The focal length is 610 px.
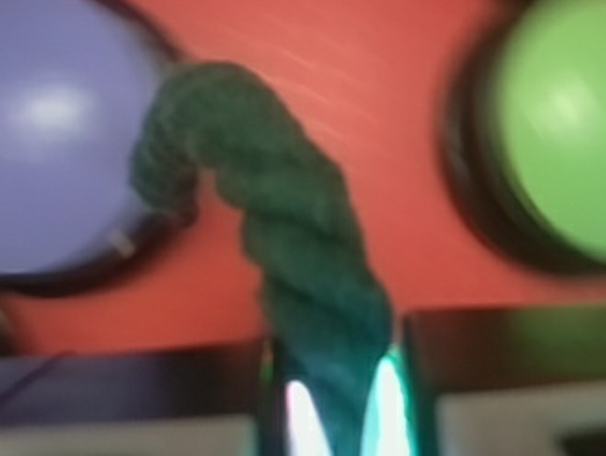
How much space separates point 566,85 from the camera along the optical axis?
0.147 meters

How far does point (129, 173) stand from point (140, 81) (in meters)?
0.023

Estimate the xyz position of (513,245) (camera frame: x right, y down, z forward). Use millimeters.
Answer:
(59, 5, 169)

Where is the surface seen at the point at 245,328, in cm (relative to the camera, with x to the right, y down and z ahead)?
(-1.7, 2.9, 18.0)

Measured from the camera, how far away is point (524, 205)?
0.502 ft

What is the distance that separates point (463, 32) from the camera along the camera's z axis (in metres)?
0.179

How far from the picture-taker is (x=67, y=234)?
149 millimetres

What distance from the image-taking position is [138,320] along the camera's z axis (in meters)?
0.179

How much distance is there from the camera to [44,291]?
0.177 m

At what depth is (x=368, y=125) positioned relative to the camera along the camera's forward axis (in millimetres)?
178

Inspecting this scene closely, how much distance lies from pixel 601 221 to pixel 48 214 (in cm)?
13.8

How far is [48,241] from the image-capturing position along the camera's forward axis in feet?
0.488

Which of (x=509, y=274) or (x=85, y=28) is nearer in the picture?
(x=85, y=28)

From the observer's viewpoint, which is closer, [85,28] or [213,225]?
[85,28]

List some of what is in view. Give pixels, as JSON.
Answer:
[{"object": "rope", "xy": [276, 206]}]

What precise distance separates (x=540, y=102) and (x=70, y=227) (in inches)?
4.72
